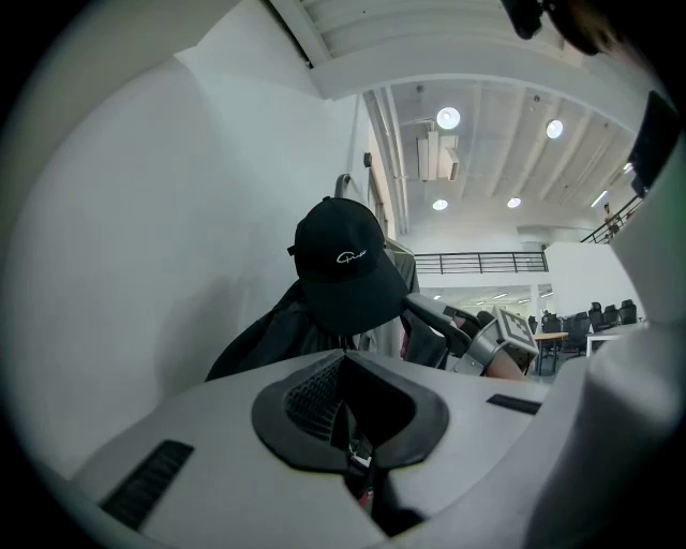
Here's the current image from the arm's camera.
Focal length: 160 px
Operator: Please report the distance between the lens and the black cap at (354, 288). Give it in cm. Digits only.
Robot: 23.5
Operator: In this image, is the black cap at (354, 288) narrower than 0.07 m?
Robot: no
